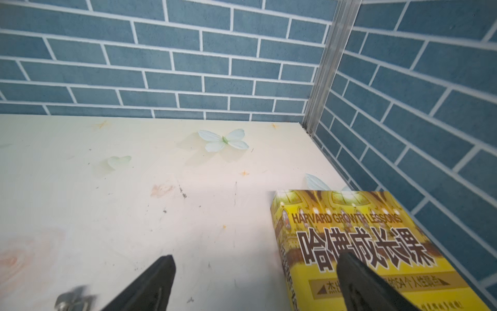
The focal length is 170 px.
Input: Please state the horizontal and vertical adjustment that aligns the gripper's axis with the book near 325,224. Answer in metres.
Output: 0.084 metres right and 0.063 metres down.
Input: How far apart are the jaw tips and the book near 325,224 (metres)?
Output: 0.137 metres.
